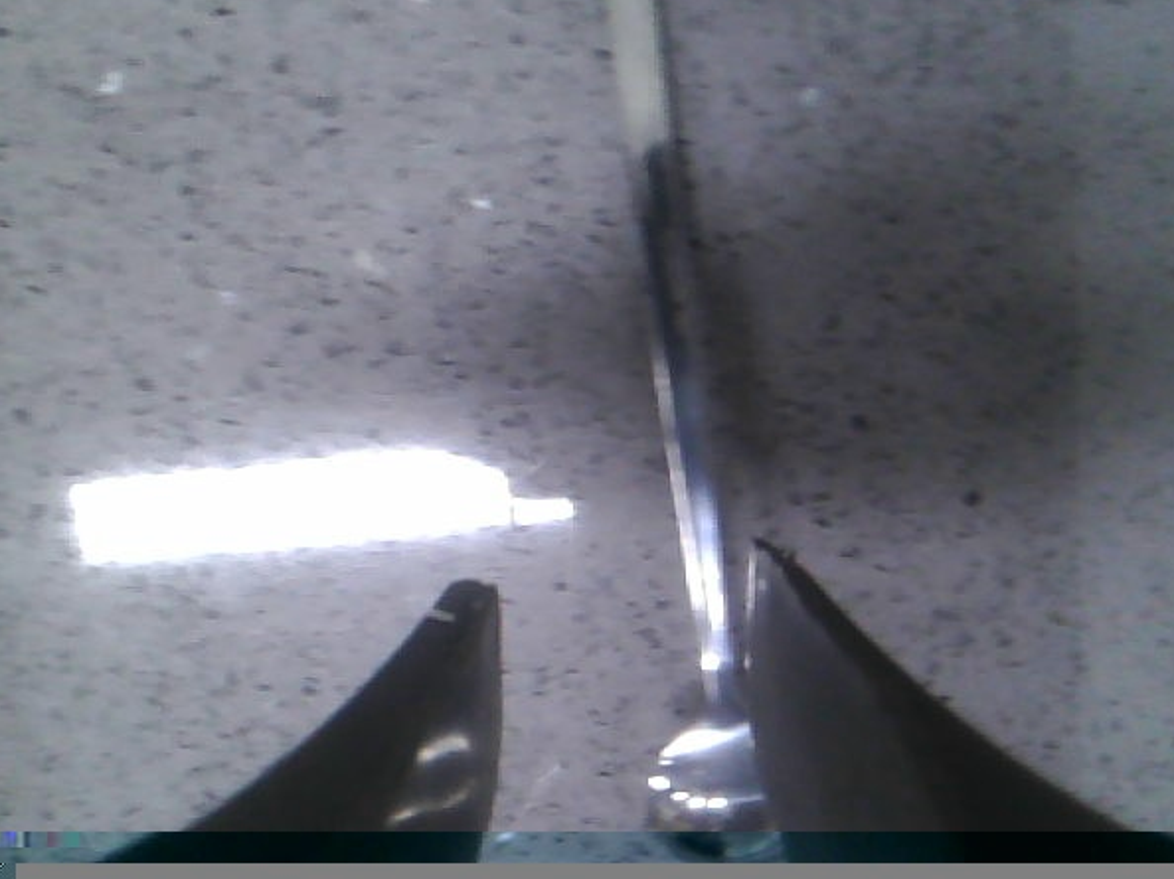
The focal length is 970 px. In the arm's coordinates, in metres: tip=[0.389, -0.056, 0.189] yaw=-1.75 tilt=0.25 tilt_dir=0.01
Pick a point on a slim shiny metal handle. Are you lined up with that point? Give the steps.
Slim shiny metal handle: pixel (641, 54)
Spot straight below the gripper: (650, 502)
Error right in the image: about 0.000 m
Error up in the image: about 0.084 m
Image right, in the arm's axes = (cos(yaw), sin(yaw)) = (cos(-1.75), sin(-1.75)) = (-0.178, -0.984)
Image up, in the arm's axes = (-sin(yaw), cos(yaw)) = (0.984, -0.178)
Move = error right * image right + error up * image up = 0.000 * (-0.178, -0.984) + 0.084 * (0.984, -0.178) = (0.083, -0.015) m
Target = tip + move = (0.389, -0.056) + (0.083, -0.015) = (0.472, -0.071) m
Length of the move = sqrt(0.083^2 + (-0.015)^2) = 0.084 m
Lined up (within 0.02 m)? 0.084 >= 0.02, so no
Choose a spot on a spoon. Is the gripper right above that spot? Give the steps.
Spoon: pixel (706, 789)
Spot straight below the gripper: (650, 502)
Error right in the image: about 0.011 m
Error up in the image: about -0.060 m
Image right, in the arm's axes = (cos(yaw), sin(yaw)) = (cos(-1.75), sin(-1.75)) = (-0.178, -0.984)
Image up, in the arm's axes = (-sin(yaw), cos(yaw)) = (0.984, -0.178)
Move = error right * image right + error up * image up = 0.011 * (-0.178, -0.984) + (-0.060) * (0.984, -0.178) = (-0.061, 0.000) m
Target = tip + move = (0.389, -0.056) + (-0.061, 0.000) = (0.328, -0.056) m
Length of the move = sqrt((-0.061)^2 + 0.000^2) = 0.061 m
Lined up (within 0.02 m)? 0.061 >= 0.02, so no
